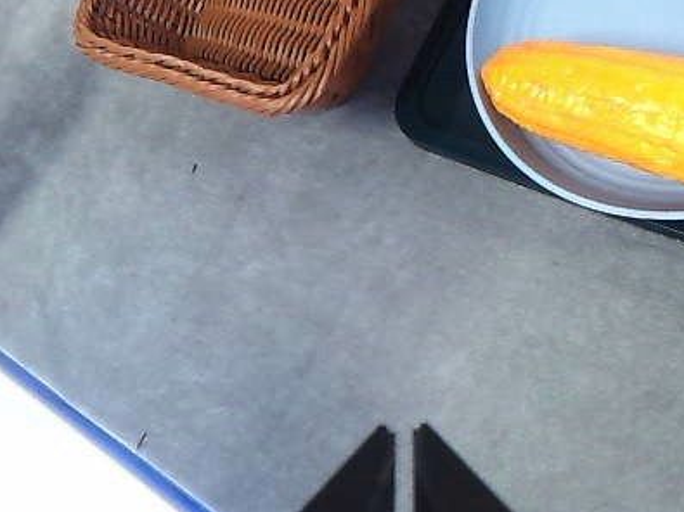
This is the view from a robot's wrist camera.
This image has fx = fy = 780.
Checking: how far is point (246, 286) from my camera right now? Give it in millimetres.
~420 millimeters

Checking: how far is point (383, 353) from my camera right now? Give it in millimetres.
~366 millimeters

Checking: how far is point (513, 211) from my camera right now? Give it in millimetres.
~357 millimeters

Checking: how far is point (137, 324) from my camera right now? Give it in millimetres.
~449 millimeters

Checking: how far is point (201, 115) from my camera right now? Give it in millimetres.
~480 millimeters

